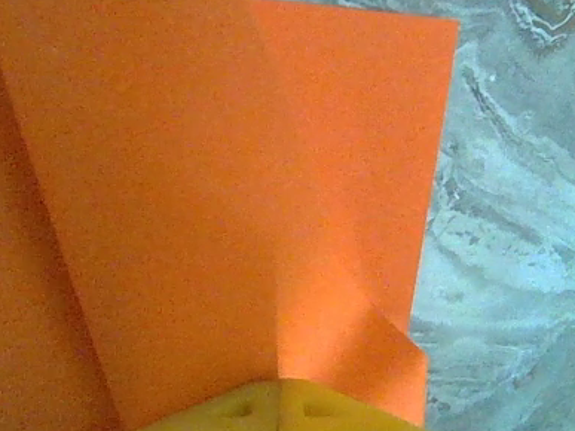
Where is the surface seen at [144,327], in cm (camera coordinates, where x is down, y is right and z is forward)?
(1.4, -1.7, 7.1)

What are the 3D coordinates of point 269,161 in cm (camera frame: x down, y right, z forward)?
(-0.7, -0.2, 7.3)

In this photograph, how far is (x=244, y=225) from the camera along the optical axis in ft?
0.242

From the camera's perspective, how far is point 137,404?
74 millimetres

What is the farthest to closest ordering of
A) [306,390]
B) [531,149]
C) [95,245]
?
[531,149] > [306,390] > [95,245]

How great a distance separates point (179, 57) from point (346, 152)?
0.107ft

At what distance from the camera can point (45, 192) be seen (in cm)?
6.0

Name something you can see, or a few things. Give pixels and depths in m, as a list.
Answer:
- paper (155, 180): 0.065 m

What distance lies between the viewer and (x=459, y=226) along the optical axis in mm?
115

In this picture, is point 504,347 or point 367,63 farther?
point 504,347

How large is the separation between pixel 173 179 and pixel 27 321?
0.89 inches

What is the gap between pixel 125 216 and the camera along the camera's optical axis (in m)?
0.065

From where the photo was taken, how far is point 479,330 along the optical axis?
0.131 metres

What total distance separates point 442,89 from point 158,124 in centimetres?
5.2

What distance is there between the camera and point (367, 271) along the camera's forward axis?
0.320ft

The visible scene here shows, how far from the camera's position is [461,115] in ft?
0.344

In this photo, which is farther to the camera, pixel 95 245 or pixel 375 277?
pixel 375 277
